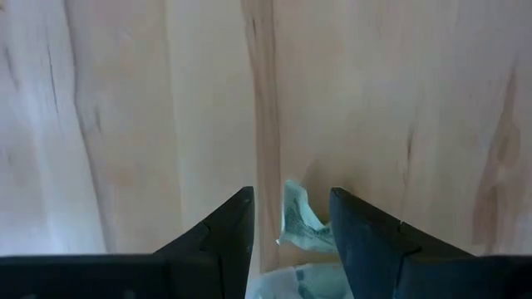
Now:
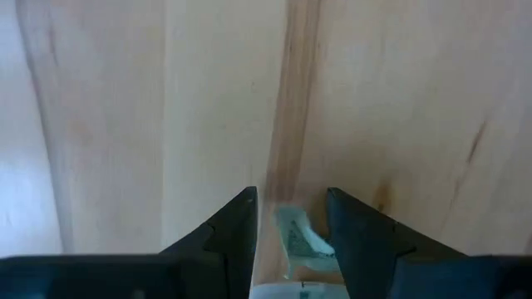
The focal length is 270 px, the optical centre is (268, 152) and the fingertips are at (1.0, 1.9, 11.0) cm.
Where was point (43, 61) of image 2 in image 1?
[92, 131]
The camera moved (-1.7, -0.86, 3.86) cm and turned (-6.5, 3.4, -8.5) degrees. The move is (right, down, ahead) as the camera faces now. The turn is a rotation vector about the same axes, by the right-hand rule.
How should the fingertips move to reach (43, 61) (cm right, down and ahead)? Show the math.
In image 1: (92, 131)
Lens distortion: small
With the camera's turn undone = (92, 131) rotated by (6.5, -3.4, 8.5) degrees = (72, 69)
Shift in x = 72 - 43 = 29 px
Pixels from centre = 72 - 268 = -196 px
Depth = (focal length * move right - pixels from centre * move ahead) / shift = (270 * (-1.7) - (-196) * 3.86) / 29 = (-459 - (-756.56)) / 29 = 297.56 / 29 = 10.3 cm
Right of the camera = (x - centre x) * depth / focal length = (43 - 268) * 10.3 / 270 = -8.6 cm
Down from the camera = (y - centre y) * depth / focal length = (61 - 152) * 10.3 / 270 = -3.5 cm
From the fingertips = (right, down, depth) - fingertips = (-8.6, -3.5, 10.3) - (1.0, 1.9, 11.0) = (-9.6, -5.4, -0.7) cm
Between the fingers? no
